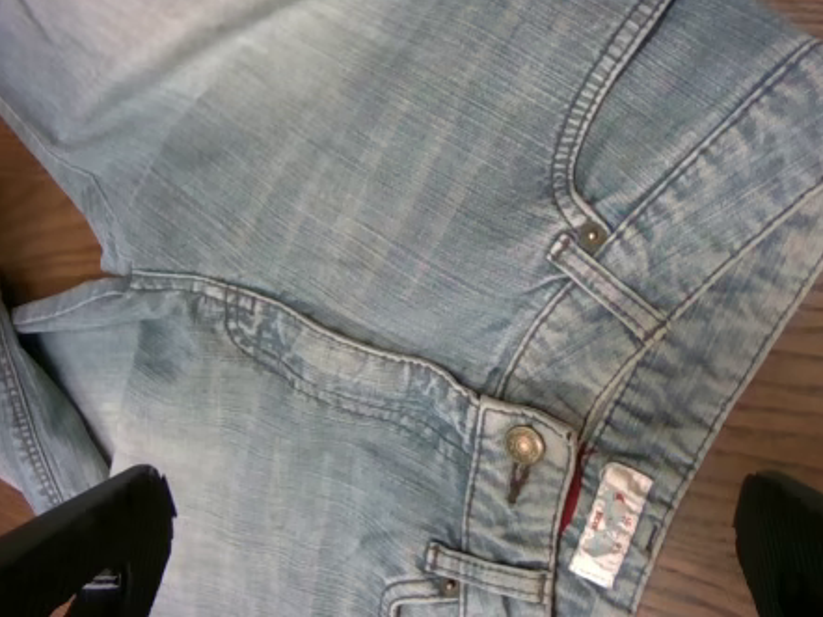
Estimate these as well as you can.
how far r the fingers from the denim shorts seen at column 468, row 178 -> 192 mm in a straight line.
